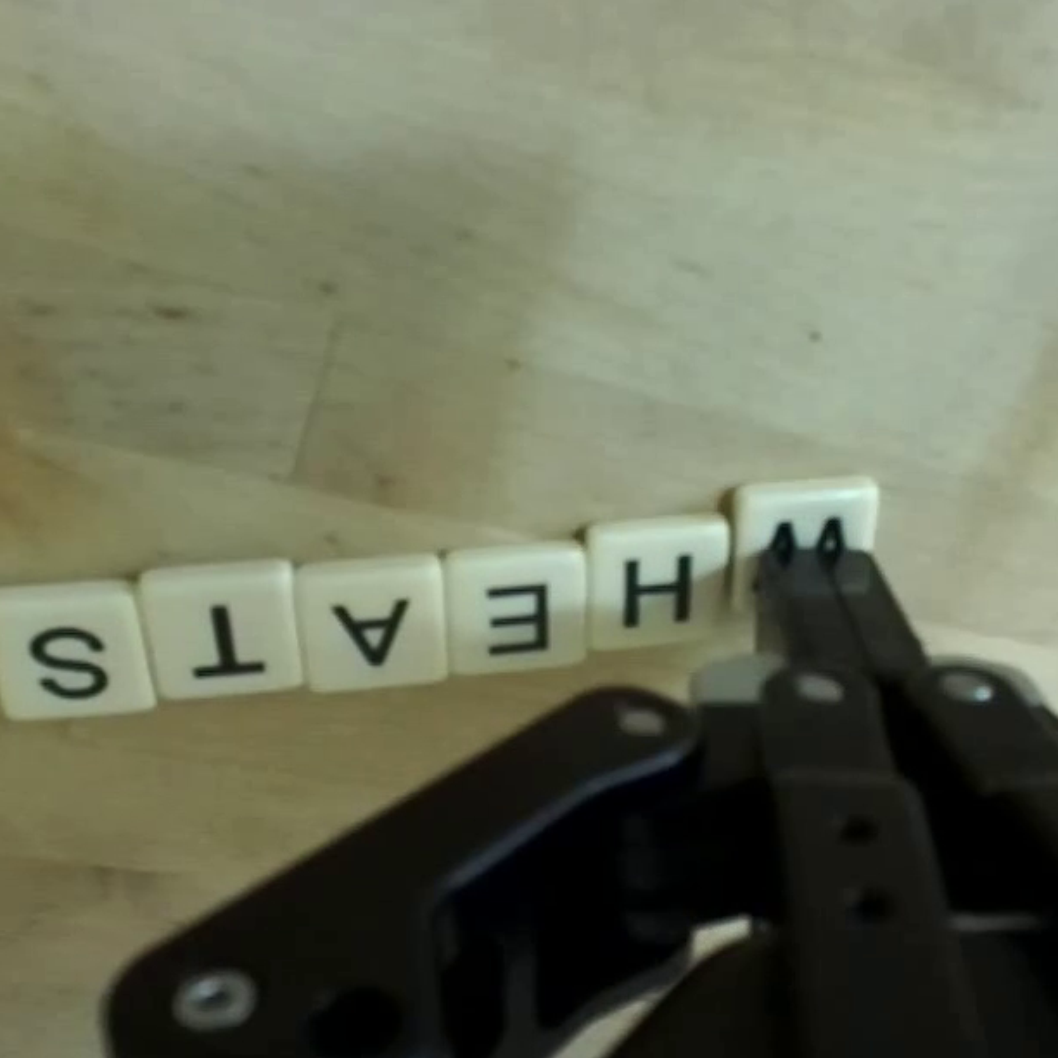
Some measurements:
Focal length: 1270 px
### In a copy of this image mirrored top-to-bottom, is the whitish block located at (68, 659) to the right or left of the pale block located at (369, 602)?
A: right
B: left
B

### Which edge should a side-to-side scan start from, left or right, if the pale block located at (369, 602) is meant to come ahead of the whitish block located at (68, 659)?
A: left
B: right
B

